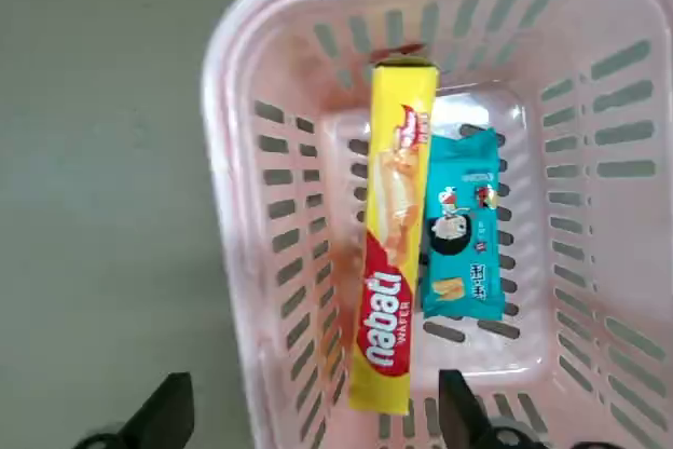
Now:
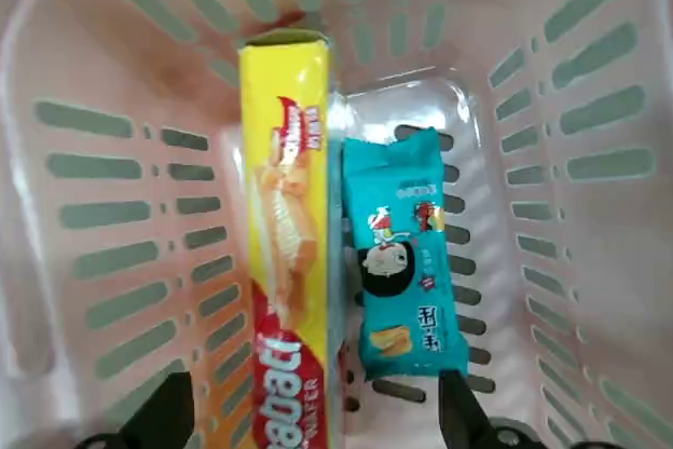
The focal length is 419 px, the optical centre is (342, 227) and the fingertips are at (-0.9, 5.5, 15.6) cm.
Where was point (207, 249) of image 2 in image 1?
[314, 209]
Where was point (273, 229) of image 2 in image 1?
[389, 196]
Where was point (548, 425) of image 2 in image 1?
[559, 362]
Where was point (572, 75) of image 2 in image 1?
[607, 105]
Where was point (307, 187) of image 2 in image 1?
[416, 168]
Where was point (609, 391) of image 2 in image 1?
[614, 328]
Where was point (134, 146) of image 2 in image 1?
[285, 129]
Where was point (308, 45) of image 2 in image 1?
[424, 70]
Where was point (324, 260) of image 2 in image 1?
[421, 220]
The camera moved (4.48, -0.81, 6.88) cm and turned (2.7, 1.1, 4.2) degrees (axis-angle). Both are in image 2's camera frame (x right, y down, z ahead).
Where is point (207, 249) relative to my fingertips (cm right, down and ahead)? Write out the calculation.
Same point in image 1: (314, 209)
Lens distortion: small
Corrected for the turn = (314, 209) rotated by (-2.7, -1.1, -4.2) degrees = (305, 231)
Shift in x = 305 - 207 = 98 px
Pixels from centre = 305 - 342 = -37 px
Depth = (focal length * move right - pixels from centre * move ahead) / shift = (419 * 4.48 - (-37) * 6.88) / 98 = (1877.12 - (-254.56)) / 98 = 2131.68 / 98 = 21.8 cm
Right of the camera = (x - centre x) * depth / focal length = (207 - 342) * 21.8 / 419 = -7.0 cm
Down from the camera = (y - centre y) * depth / focal length = (249 - 227) * 21.8 / 419 = 1.1 cm
From the fingertips = (right, down, depth) - fingertips = (-7.0, 1.1, 21.8) - (-0.9, 5.5, 15.6) = (-6.1, -4.4, 6.2) cm
Between the fingers? no
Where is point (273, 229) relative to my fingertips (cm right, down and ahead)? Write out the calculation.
Same point in image 1: (389, 196)
Lens distortion: small
Corrected for the turn = (389, 196) rotated by (-2.7, -1.1, -4.2) degrees = (379, 213)
Shift in x = 379 - 273 = 106 px
Pixels from centre = 379 - 342 = 37 px
Depth = (focal length * move right - pixels from centre * move ahead) / shift = (419 * 4.48 - 37 * 6.88) / 106 = (1877.12 - 254.56) / 106 = 1622.56 / 106 = 15.3 cm
Right of the camera = (x - centre x) * depth / focal length = (273 - 342) * 15.3 / 419 = -2.5 cm
Down from the camera = (y - centre y) * depth / focal length = (229 - 227) * 15.3 / 419 = 0.1 cm
From the fingertips = (right, down, depth) - fingertips = (-2.5, 0.1, 15.3) - (-0.9, 5.5, 15.6) = (-1.6, -5.4, -0.3) cm
Between the fingers? no
